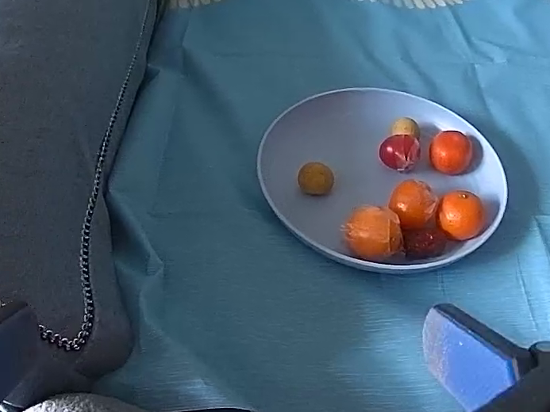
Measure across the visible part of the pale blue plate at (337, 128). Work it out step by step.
Physical span ≈ 19.8 cm
Opposite edges: (257, 162), (507, 200)
Span in the image = sqrt((507 - 257)^2 + (200 - 162)^2) = 253 px
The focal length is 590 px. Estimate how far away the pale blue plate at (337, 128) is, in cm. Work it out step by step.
Depth = focal length * physical span / span in the image = 590 * 19.8 / 253 = 46.2 cm
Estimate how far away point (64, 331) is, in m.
0.296
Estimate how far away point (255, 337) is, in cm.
36.5
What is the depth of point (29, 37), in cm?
38.3
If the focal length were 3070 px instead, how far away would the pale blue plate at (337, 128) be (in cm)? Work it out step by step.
Depth = focal length * physical span / span in the image = 3070 * 19.8 / 253 = 240.3 cm
